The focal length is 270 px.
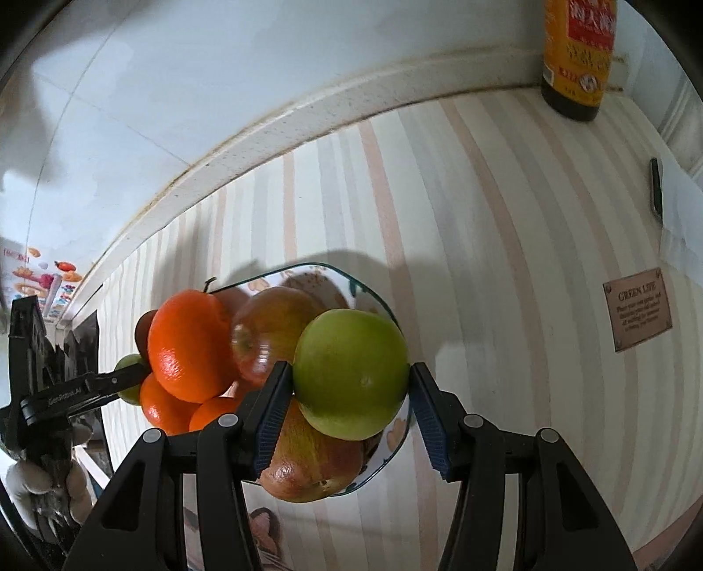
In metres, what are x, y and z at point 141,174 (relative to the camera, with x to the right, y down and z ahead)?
(-0.257, -0.154, 0.235)

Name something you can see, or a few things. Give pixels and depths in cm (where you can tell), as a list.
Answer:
- round green apple (352, 374): 9.7 cm
- brown label (637, 308)
- dark sauce bottle (576, 57)
- red apple (273, 334): 13.7 cm
- orange (189, 347): 15.7 cm

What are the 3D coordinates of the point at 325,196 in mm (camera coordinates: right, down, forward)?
(-21, -88, 223)

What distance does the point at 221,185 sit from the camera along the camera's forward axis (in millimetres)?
286

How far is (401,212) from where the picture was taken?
0.635ft

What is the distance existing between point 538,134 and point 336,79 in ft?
0.61

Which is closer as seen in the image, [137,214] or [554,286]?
[554,286]

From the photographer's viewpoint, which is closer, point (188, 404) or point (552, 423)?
point (552, 423)

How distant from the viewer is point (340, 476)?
0.402ft

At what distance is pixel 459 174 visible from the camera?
181mm

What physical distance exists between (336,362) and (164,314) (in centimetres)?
14.2

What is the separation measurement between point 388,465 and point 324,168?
250 millimetres

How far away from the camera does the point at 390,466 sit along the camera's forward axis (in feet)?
0.53

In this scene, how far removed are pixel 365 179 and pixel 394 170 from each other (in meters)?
0.03

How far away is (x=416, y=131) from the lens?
202 mm

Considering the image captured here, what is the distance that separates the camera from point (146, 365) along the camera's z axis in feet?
0.66

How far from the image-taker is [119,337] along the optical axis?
0.35 meters

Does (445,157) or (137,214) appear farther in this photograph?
(137,214)
